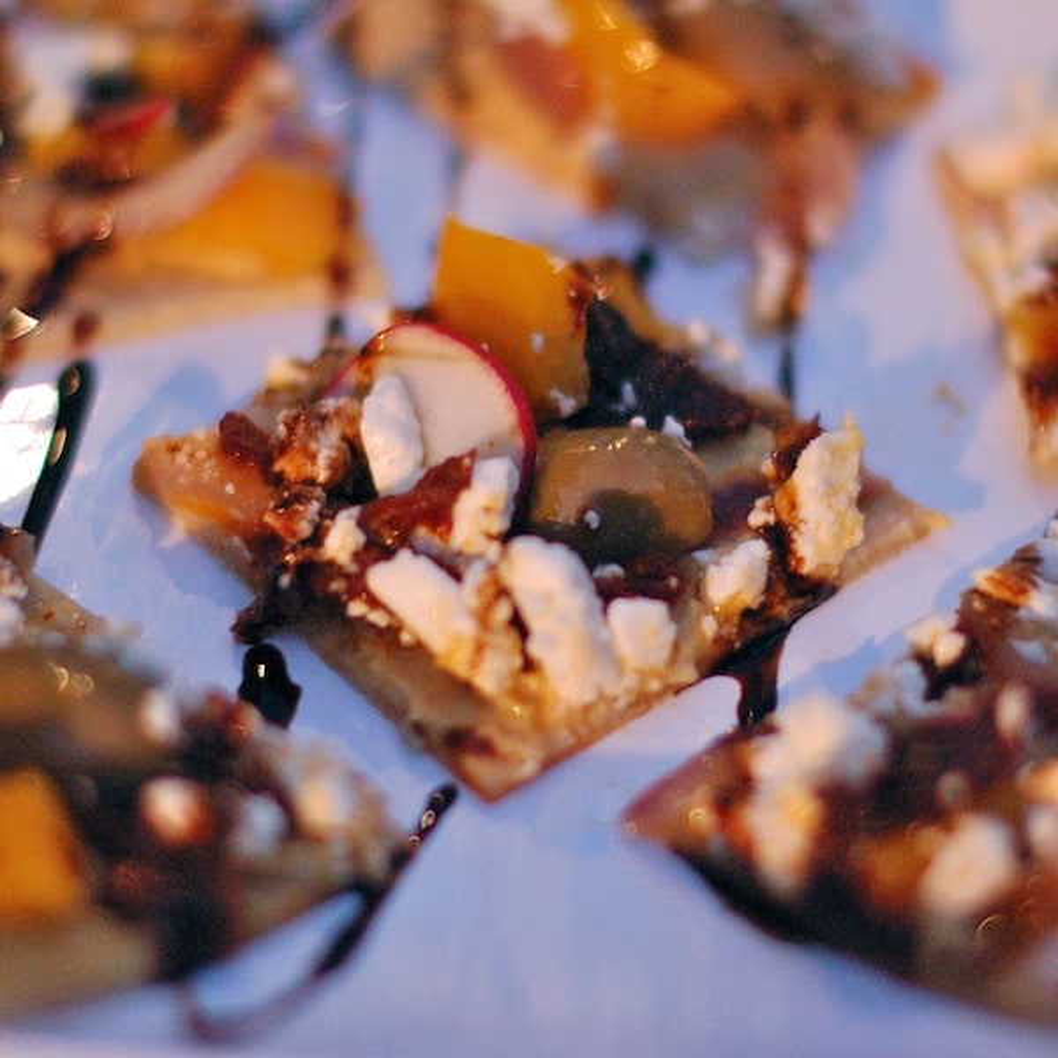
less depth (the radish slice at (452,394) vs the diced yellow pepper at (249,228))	radish slice
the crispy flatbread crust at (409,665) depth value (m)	0.20
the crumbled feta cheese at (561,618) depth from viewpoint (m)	0.19
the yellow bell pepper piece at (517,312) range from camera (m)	0.22
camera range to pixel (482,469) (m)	0.20
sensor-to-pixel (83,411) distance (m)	0.23
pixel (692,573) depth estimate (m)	0.20
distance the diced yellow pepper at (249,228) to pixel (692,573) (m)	0.08
